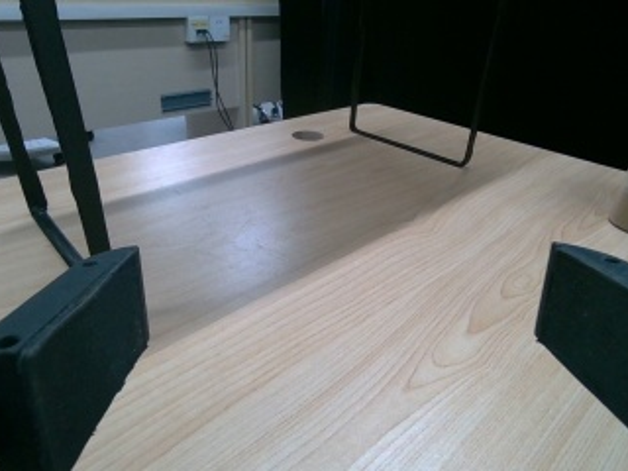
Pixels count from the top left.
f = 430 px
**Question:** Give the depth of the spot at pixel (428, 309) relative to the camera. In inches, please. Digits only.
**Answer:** 13.4

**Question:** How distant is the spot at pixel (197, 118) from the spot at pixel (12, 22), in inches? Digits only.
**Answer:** 30.8

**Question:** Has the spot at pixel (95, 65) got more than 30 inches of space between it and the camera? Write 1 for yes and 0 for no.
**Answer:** 1

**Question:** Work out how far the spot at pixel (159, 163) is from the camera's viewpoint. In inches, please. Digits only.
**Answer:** 23.0

